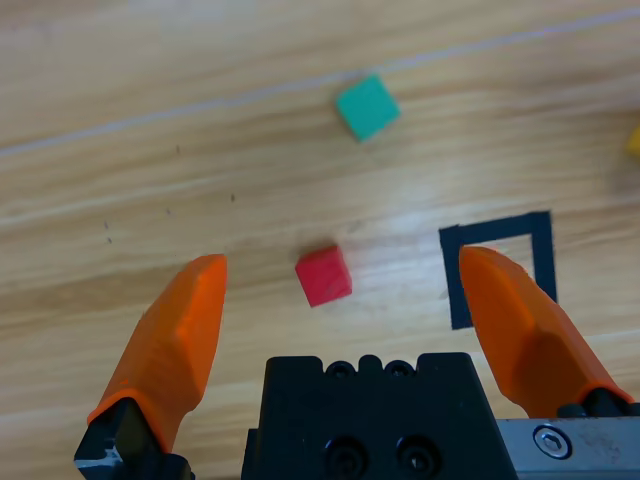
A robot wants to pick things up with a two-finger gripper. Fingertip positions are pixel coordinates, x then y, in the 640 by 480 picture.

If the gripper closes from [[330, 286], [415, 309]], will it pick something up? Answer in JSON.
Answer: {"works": false, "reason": "finger_hits_object"}

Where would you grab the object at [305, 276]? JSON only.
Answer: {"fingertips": [[295, 281], [356, 260]]}

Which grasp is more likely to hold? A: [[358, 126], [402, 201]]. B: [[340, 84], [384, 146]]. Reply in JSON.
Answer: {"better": "B", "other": "finger_hits_object"}

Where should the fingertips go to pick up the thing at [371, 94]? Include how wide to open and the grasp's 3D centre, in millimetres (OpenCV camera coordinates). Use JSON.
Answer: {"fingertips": [[337, 133], [396, 91]], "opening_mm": 62, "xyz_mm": [42, -116, 349]}

